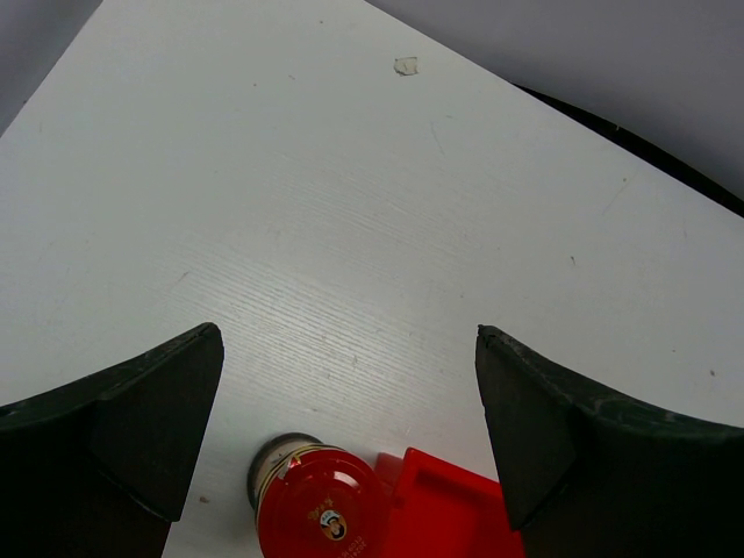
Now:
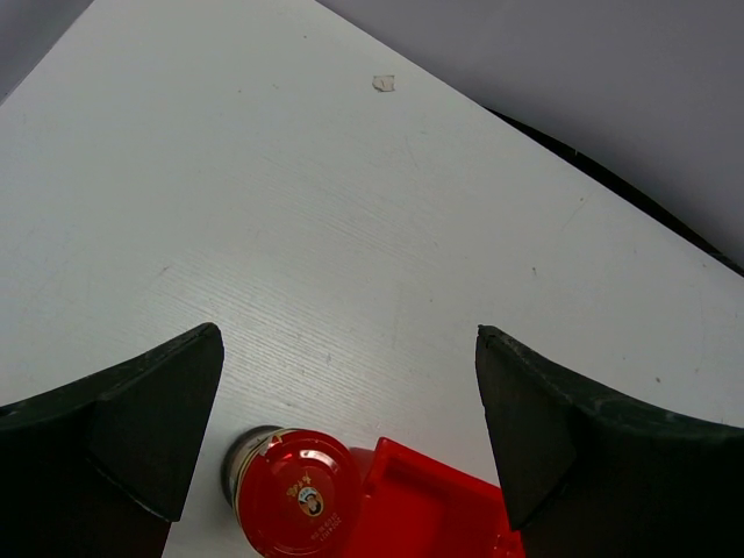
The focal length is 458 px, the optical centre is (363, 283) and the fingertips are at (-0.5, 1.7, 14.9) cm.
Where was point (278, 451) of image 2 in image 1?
[297, 473]
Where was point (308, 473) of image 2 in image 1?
[330, 495]
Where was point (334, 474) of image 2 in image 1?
[357, 496]
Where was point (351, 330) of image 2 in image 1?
[378, 331]
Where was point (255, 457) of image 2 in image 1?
[274, 479]
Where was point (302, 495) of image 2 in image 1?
[324, 519]
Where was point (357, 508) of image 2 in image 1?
[385, 525]
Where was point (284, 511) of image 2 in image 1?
[305, 536]
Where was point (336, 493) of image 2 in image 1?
[360, 515]
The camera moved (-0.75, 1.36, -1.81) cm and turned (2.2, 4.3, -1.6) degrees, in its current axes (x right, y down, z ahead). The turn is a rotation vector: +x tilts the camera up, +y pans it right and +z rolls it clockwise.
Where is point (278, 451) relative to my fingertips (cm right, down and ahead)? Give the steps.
Match in image 1: (297, 473)
Lens distortion: small
With the camera's turn undone = (297, 473) rotated by (-2.2, -4.3, 1.6) degrees = (254, 494)
Shift in y = 494 - 451 = 43 px
Pixels from centre = 494 - 283 = 211 px
Depth = (focal length * move down - pixels from centre * move ahead) / shift = (458 * 1.36 - 211 * (-1.81)) / 43 = (622.88 - (-381.91)) / 43 = 1004.79 / 43 = 23.4 cm
Right of the camera = (x - centre x) * depth / focal length = (278 - 363) * 23.4 / 458 = -4.3 cm
Down from the camera = (y - centre y) * depth / focal length = (451 - 283) * 23.4 / 458 = 8.6 cm
Offset = (right, down, depth) - fingertips = (-4.3, 8.6, 23.4) - (-0.5, 1.7, 14.9) = (-3.8, 6.9, 8.5) cm
Would the fingertips close on that exact spot? no
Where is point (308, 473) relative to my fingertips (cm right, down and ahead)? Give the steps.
Match in image 1: (330, 495)
Lens distortion: small
With the camera's turn undone = (330, 495) rotated by (-2.2, -4.3, 1.6) degrees = (288, 517)
Shift in y = 517 - 473 = 44 px
Pixels from centre = 517 - 283 = 234 px
Depth = (focal length * move down - pixels from centre * move ahead) / shift = (458 * 1.36 - 234 * (-1.81)) / 44 = (622.88 - (-423.54)) / 44 = 1046.42 / 44 = 23.8 cm
Right of the camera = (x - centre x) * depth / focal length = (308 - 363) * 23.8 / 458 = -2.9 cm
Down from the camera = (y - centre y) * depth / focal length = (473 - 283) * 23.8 / 458 = 9.9 cm
Offset = (right, down, depth) - fingertips = (-2.9, 9.9, 23.8) - (-0.5, 1.7, 14.9) = (-2.4, 8.2, 8.9) cm
Would the fingertips close on that exact spot? no
